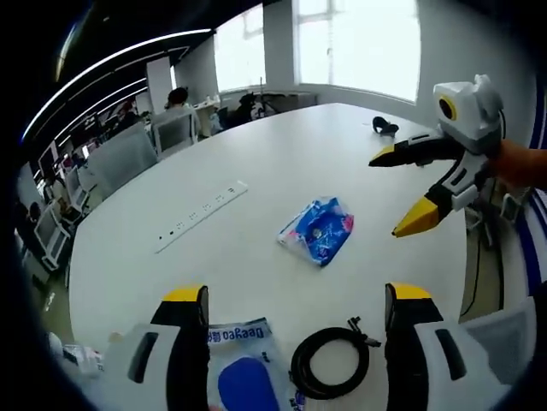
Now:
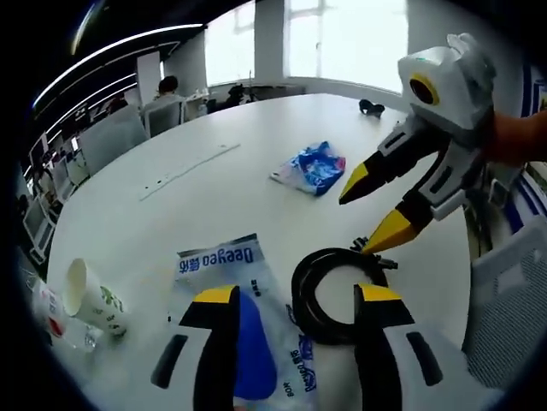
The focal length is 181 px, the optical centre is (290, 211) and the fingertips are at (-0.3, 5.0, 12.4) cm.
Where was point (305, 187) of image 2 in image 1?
[310, 259]
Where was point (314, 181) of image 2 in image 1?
[320, 252]
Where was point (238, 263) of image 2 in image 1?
[252, 338]
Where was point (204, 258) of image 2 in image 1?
[224, 333]
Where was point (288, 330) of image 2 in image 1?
[288, 384]
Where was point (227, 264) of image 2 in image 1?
[243, 339]
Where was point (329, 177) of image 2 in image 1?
[334, 244]
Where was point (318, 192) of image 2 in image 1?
[323, 263]
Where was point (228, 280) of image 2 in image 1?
[244, 350]
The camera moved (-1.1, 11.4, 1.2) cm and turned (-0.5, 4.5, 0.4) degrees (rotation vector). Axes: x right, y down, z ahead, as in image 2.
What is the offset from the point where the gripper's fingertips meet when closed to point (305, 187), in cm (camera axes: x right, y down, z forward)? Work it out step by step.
Match in image 1: (310, 259)
Lens distortion: small
With the camera's turn undone = (310, 259) rotated by (0.5, -4.5, -0.4) degrees = (296, 257)
Disparity in y = 257 − 187 = 70 px
Pixels from centre = 257 − 211 = 46 px
Depth = (focal length × move down − pixels from centre × move ahead) ÷ disparity = (181 × 11.4 − 46 × 1.2) ÷ 70 = (2063.4 − 55.2) ÷ 70 = 2008.2 ÷ 70 = 28.7 cm
Right of the camera = (x − centre x) × depth ÷ focal length = (305 − 290) × 28.7 ÷ 181 = 2.4 cm
Down from the camera = (y − centre y) × depth ÷ focal length = (187 − 211) × 28.7 ÷ 181 = -3.8 cm
From the fingertips = (right, down, depth) − fingertips = (2.4, -3.8, 28.7) − (-0.3, 5.0, 12.4) = (2.7, -8.8, 16.3) cm
Would the fingertips close on that exact spot? no
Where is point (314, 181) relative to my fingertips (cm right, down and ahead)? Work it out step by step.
Match in image 1: (320, 252)
Lens distortion: small
With the camera's turn undone = (320, 252) rotated by (0.5, -4.5, -0.4) degrees = (306, 250)
Disparity in y = 250 − 181 = 69 px
Pixels from centre = 250 − 211 = 39 px
Depth = (focal length × move down − pixels from centre × move ahead) ÷ disparity = (181 × 11.4 − 39 × 1.2) ÷ 69 = (2063.4 − 46.8) ÷ 69 = 2016.6 ÷ 69 = 29.2 cm
Right of the camera = (x − centre x) × depth ÷ focal length = (314 − 290) × 29.2 ÷ 181 = 3.9 cm
Down from the camera = (y − centre y) × depth ÷ focal length = (181 − 211) × 29.2 ÷ 181 = -4.8 cm
From the fingertips = (right, down, depth) − fingertips = (3.9, -4.8, 29.2) − (-0.3, 5.0, 12.4) = (4.2, -9.8, 16.8) cm
Would the fingertips close on that exact spot? no
